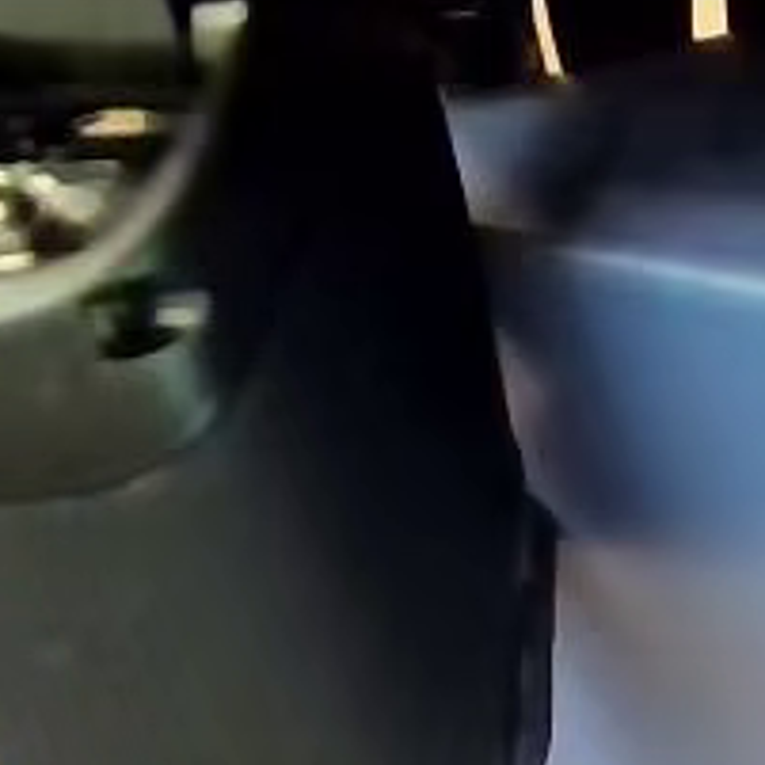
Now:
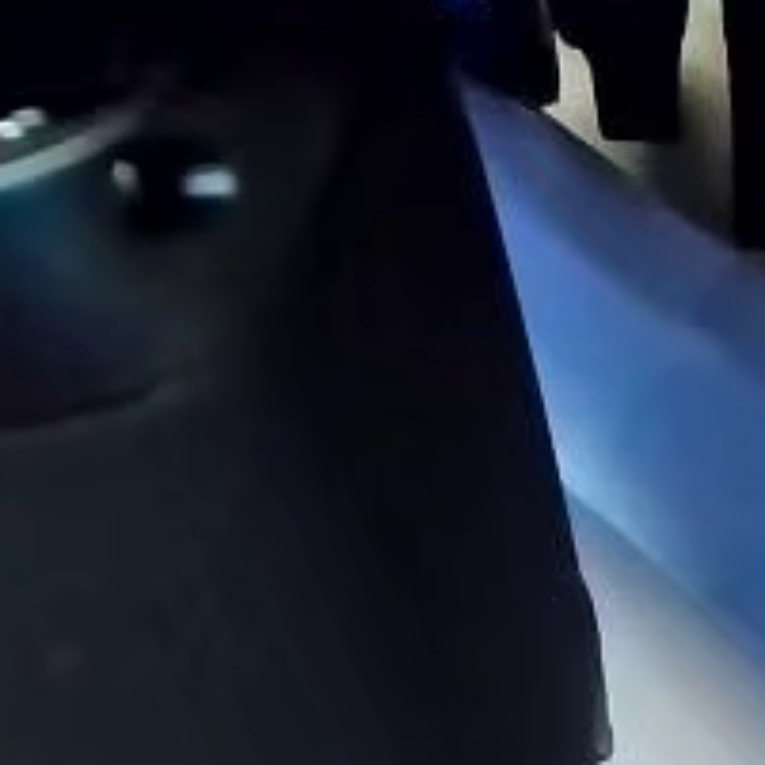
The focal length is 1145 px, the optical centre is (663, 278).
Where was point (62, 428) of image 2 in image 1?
on the gripper
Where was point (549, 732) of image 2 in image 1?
on the gripper
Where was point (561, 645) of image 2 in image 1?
on the gripper
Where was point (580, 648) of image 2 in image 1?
on the gripper
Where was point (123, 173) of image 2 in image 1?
on the gripper
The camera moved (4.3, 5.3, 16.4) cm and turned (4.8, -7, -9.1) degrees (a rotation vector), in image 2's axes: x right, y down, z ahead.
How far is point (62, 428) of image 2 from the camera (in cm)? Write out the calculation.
Same point in image 1: it moves with the camera, so can't triangulate
Estimated depth ≈ 4.5 cm
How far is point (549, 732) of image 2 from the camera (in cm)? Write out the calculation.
Same point in image 1: it moves with the camera, so can't triangulate
Estimated depth ≈ 7.0 cm
